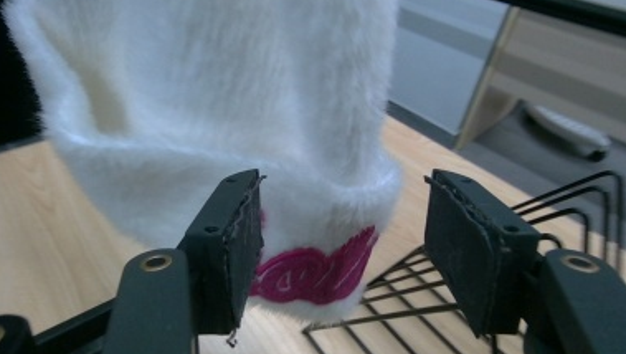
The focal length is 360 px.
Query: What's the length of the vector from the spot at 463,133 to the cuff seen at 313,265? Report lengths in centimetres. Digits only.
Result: 154.1
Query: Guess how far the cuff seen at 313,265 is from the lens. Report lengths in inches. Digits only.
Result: 5.5
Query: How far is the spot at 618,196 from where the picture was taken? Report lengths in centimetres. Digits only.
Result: 140.6
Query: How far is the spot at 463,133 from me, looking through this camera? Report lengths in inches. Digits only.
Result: 59.9
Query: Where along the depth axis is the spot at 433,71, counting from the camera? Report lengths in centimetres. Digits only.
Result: 151.8
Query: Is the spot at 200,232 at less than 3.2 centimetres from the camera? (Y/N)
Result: N
